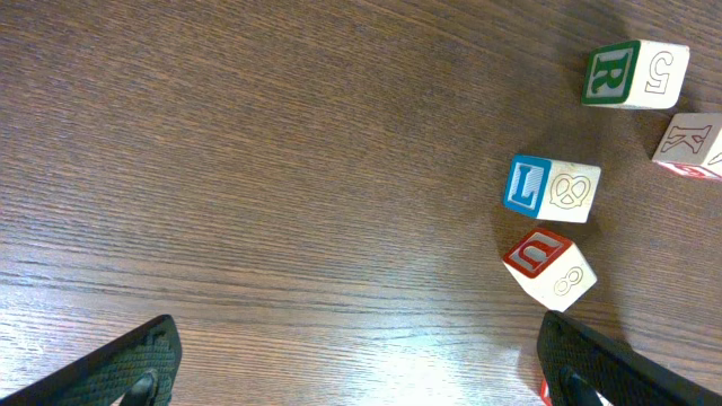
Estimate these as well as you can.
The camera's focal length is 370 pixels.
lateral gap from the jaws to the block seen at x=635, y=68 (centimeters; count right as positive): 13.2
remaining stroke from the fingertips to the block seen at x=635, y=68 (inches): 4.5
